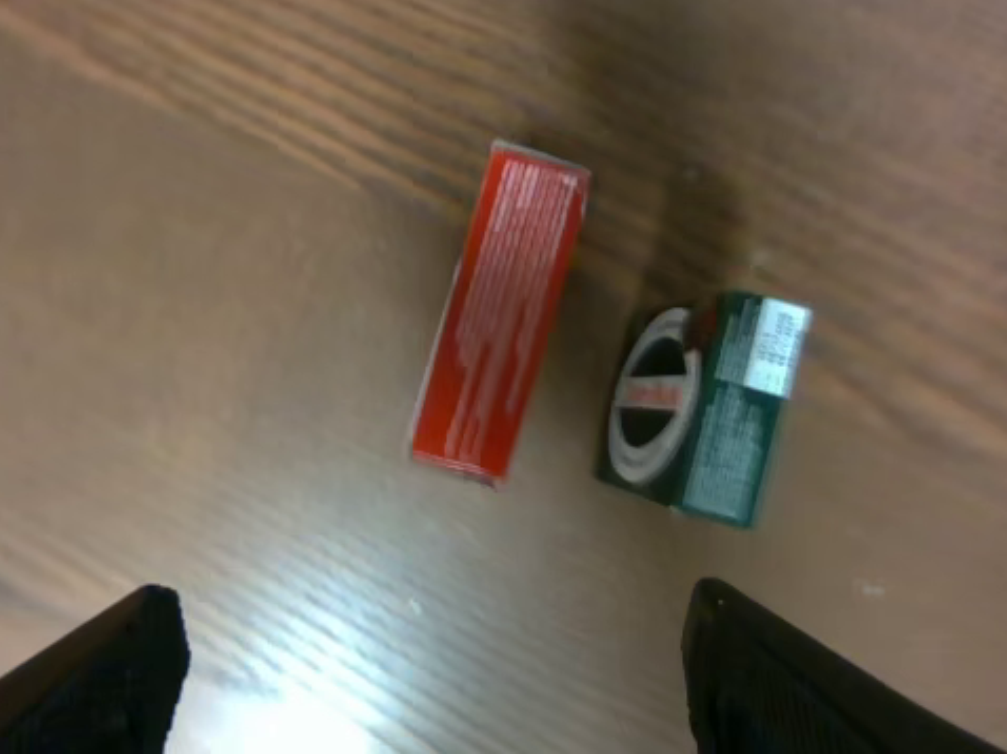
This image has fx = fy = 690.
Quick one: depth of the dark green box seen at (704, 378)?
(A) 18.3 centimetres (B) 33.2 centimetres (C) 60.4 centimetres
(A) 18.3 centimetres
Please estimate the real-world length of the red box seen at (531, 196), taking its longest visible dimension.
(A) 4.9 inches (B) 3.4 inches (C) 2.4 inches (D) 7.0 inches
(B) 3.4 inches
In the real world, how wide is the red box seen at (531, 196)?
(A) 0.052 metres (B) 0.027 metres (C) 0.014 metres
(B) 0.027 metres
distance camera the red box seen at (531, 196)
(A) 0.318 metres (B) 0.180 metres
(B) 0.180 metres
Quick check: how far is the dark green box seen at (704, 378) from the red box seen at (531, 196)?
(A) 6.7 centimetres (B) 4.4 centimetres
(A) 6.7 centimetres
